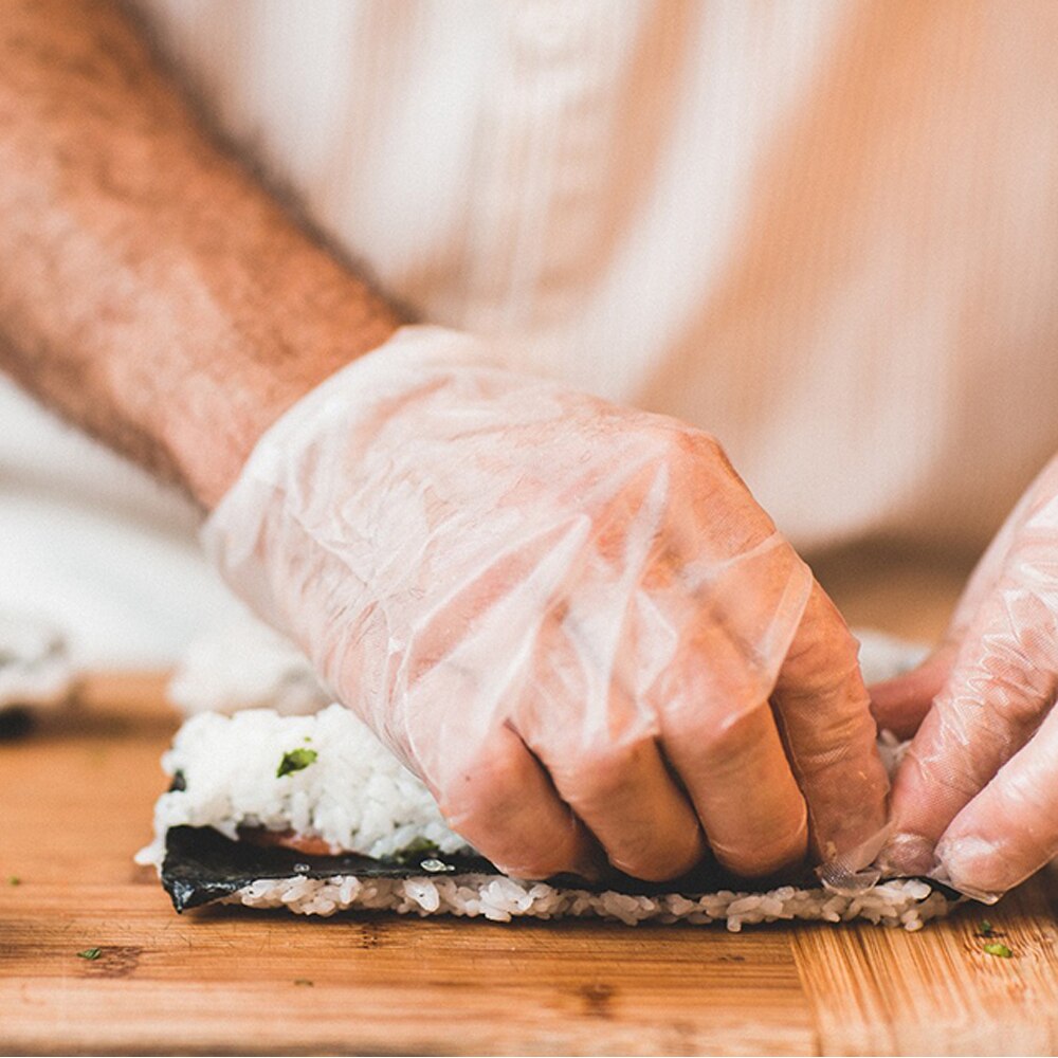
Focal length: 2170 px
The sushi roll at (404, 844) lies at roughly 52.1 cm from the camera.
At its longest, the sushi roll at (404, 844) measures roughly 19.2 cm.
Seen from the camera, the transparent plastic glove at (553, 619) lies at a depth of 47.9 cm.
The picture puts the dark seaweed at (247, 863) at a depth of 52.1 cm.
